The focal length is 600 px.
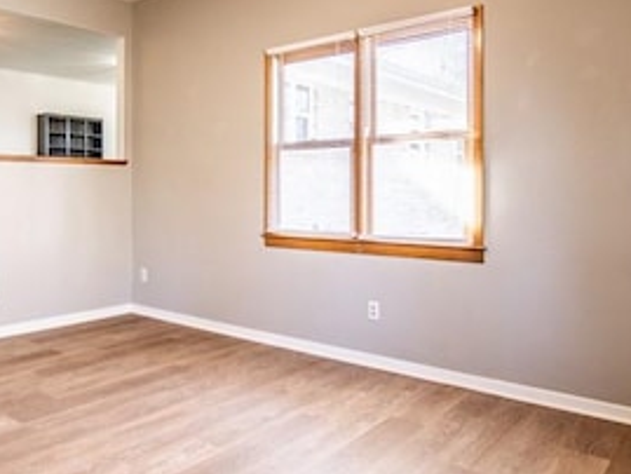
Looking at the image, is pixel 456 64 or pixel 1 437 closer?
pixel 1 437

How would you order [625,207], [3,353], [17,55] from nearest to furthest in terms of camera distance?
[625,207], [3,353], [17,55]

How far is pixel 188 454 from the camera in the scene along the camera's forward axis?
2.53 meters

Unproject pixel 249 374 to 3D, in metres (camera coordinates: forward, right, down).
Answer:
(3.66, -0.43, 0.82)

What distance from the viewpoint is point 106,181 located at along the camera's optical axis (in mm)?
4934

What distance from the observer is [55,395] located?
3067 mm

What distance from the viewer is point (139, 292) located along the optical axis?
5186 millimetres

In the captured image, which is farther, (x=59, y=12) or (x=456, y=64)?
(x=59, y=12)

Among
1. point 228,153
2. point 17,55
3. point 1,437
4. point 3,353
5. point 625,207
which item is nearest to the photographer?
point 1,437

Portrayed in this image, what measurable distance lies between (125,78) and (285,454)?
3705 mm

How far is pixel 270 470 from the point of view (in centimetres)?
246

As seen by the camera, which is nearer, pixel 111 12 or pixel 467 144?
pixel 467 144

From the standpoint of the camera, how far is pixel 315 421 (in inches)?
118

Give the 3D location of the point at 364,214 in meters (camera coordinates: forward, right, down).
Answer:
(3.93, 0.27, -0.16)

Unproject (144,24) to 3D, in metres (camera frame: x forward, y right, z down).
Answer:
(4.99, -1.54, -1.89)

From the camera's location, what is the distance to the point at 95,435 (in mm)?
2621

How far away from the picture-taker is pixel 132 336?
4.36 m

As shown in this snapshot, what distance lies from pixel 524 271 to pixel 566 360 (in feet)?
1.54

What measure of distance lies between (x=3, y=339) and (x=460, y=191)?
3305 millimetres

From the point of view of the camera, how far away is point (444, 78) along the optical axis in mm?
3619

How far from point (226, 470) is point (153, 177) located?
10.3 feet

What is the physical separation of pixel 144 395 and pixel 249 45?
2.60 metres

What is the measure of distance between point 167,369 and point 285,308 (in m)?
1.01
